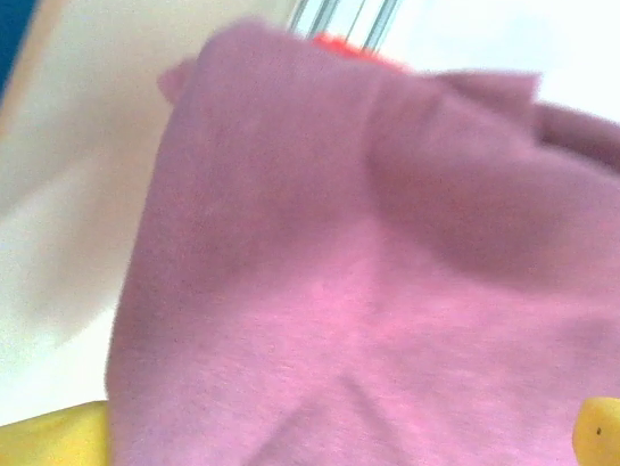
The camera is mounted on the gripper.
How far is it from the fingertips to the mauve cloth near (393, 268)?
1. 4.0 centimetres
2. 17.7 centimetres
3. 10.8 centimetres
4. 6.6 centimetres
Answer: 1. 4.0 centimetres
